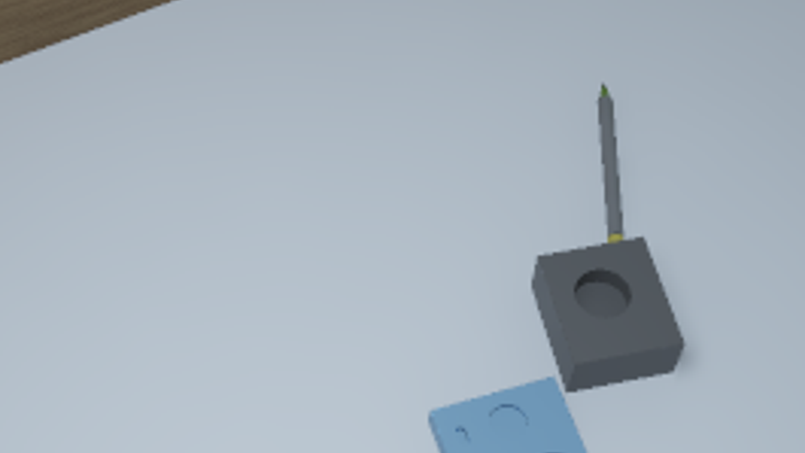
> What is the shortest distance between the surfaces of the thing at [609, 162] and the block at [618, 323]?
About 0.007 m
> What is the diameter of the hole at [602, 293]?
About 0.037 m
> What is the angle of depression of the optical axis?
About 57°
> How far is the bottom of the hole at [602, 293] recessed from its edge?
About 0.016 m
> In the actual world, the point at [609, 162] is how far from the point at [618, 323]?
About 0.150 m
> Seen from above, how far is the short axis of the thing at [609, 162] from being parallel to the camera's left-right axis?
About 4°
